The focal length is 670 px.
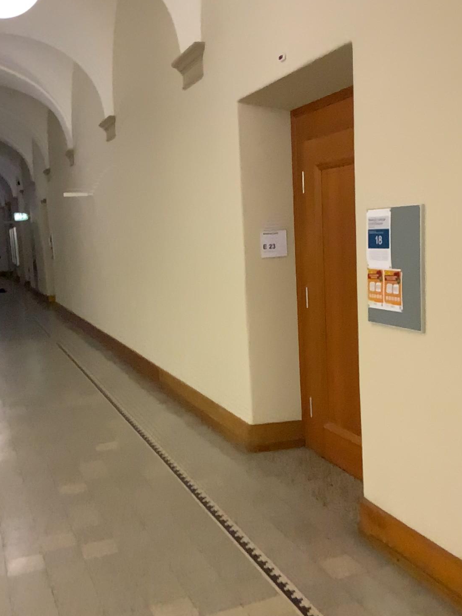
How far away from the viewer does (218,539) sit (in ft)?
12.5

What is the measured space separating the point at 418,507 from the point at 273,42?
295 cm

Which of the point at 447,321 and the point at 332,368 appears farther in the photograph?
the point at 332,368

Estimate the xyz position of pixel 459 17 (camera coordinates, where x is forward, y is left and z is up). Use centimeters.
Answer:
(272, -93, 118)

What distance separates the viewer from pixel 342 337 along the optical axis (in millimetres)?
4633

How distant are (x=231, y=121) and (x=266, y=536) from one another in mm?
2907

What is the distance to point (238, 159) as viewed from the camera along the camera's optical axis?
193 inches

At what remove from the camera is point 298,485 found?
179 inches

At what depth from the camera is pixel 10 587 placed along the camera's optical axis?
3369 mm

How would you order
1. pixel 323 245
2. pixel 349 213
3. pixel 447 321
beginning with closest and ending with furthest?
1. pixel 447 321
2. pixel 349 213
3. pixel 323 245

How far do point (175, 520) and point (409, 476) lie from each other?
1498 mm

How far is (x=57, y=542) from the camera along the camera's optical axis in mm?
3844

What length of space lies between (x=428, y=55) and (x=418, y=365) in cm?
141

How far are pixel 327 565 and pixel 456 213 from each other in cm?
189

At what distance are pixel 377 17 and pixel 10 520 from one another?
11.6 ft

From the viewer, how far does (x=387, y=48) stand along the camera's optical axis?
126 inches

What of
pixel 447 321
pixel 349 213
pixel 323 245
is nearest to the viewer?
pixel 447 321

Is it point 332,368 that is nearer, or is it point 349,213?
point 349,213

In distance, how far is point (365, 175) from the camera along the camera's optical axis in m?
3.40

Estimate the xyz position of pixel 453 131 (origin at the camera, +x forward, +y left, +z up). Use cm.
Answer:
(282, -94, 74)

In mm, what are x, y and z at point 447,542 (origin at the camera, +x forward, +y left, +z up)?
(3114, -1007, -1093)

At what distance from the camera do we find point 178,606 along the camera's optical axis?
3144 mm
